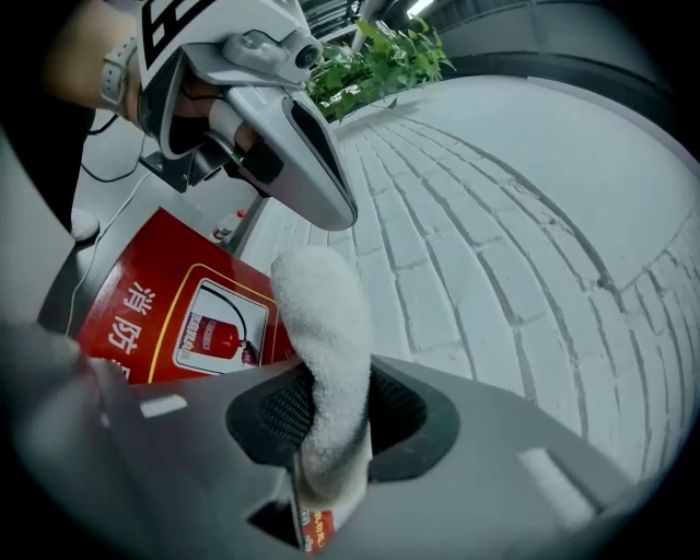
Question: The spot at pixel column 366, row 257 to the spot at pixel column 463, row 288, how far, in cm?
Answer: roughly 16.5 centimetres

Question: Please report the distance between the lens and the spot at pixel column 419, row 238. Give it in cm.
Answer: roughly 26.3 centimetres

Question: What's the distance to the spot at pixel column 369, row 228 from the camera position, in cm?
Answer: roughly 33.4 centimetres

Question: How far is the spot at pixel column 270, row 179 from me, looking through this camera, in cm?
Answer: roughly 7.4 centimetres

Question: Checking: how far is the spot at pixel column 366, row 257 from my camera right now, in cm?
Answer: roughly 29.6 centimetres

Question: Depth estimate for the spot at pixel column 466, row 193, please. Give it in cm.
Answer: roughly 26.2 centimetres

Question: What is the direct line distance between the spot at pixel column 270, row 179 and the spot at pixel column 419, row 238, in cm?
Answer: roughly 24.8 centimetres

